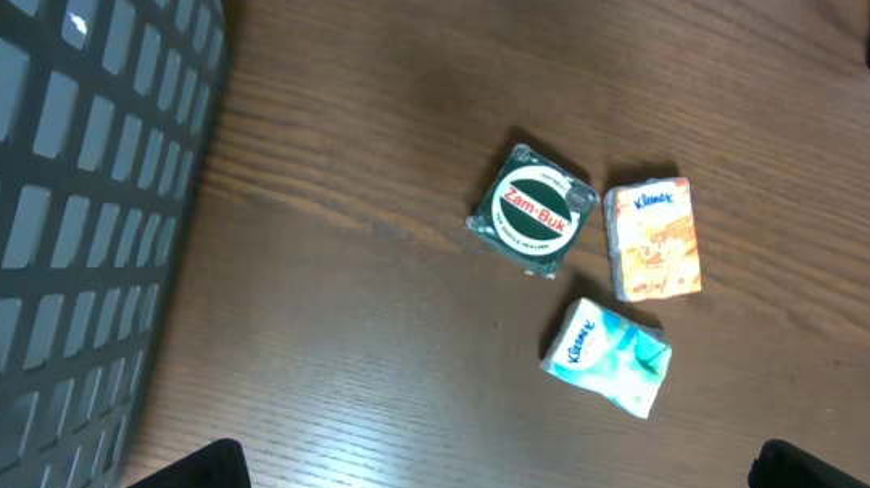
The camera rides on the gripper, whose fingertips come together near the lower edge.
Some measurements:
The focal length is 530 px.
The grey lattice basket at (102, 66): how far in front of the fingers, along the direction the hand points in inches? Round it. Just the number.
5
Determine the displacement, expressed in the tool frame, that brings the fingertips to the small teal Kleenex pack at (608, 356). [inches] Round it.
right by 3 / down by 4 / forward by 8
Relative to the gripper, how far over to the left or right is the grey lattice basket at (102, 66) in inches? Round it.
left by 5
